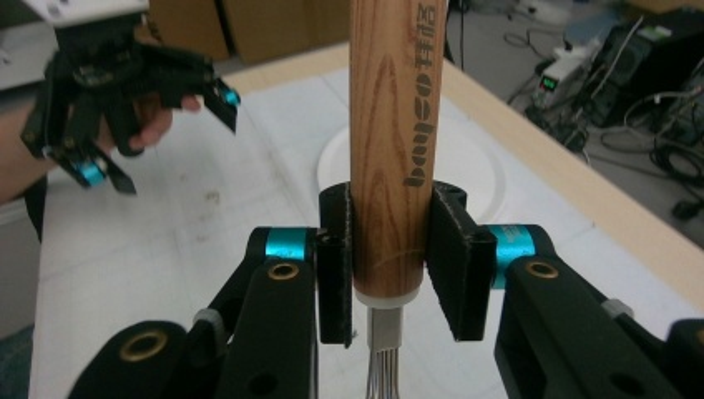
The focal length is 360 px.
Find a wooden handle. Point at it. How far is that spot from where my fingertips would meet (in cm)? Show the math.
Where the fingertips would meet: at (380, 220), depth: about 11.2 cm
Wooden handle: at (397, 37), depth: about 8.0 cm
Ahead = object depth - fingertip depth = 8.0 - 11.2 = -3.2 cm
Right of the fingertips: about 0.1 cm
Down from the fingertips: about -4.2 cm
Distance = sqrt(ahead^2 + right^2 + down^2) = sqrt((-3.2)^2 + 0.1^2 + (-4.2)^2) = 5.3 cm
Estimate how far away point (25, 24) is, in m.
1.949
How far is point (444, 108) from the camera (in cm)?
49.2
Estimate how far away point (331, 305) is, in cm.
7.9
